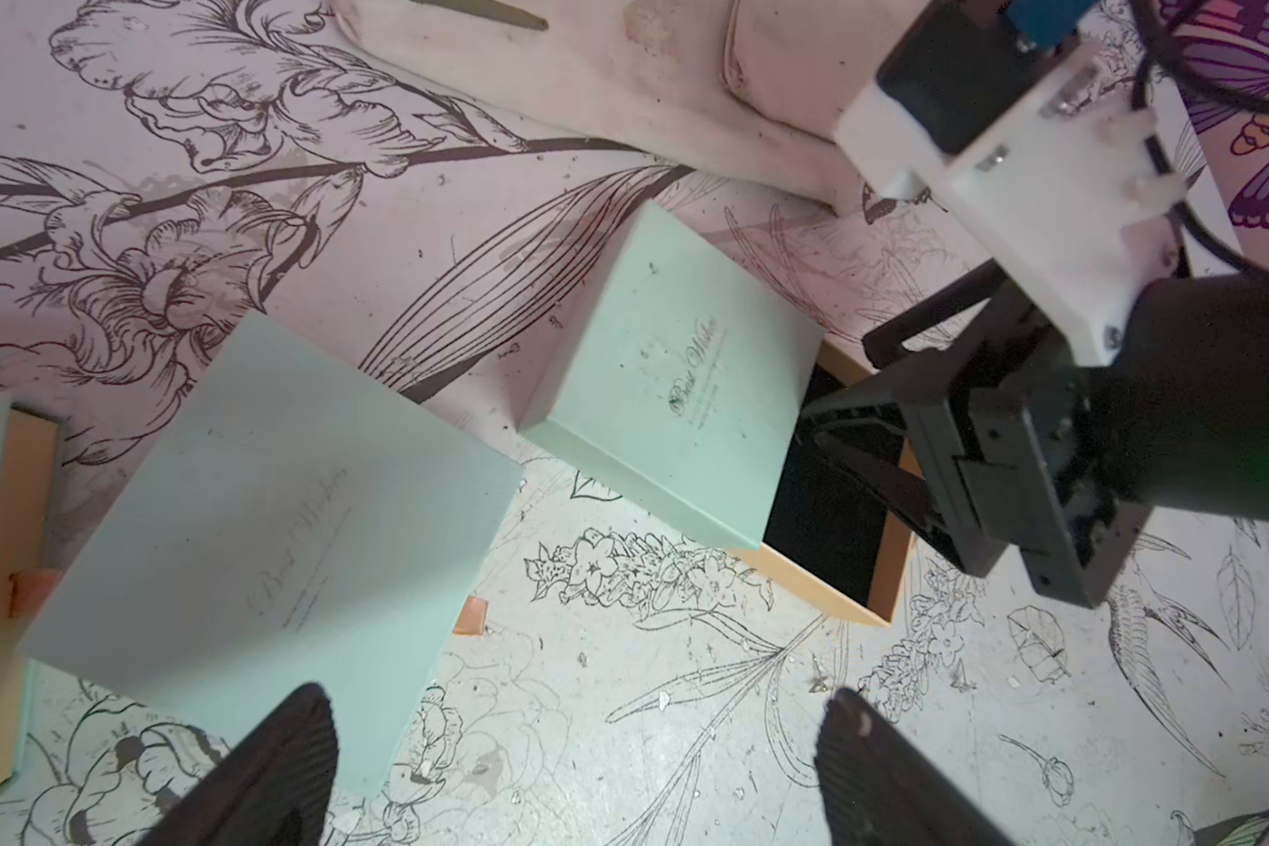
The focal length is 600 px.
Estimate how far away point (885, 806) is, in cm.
7.5
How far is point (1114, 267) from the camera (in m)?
0.163
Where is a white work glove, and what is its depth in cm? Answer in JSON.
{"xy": [589, 43], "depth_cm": 26.4}
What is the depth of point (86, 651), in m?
0.141
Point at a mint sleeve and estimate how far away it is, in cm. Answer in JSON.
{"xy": [678, 376], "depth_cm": 21.6}
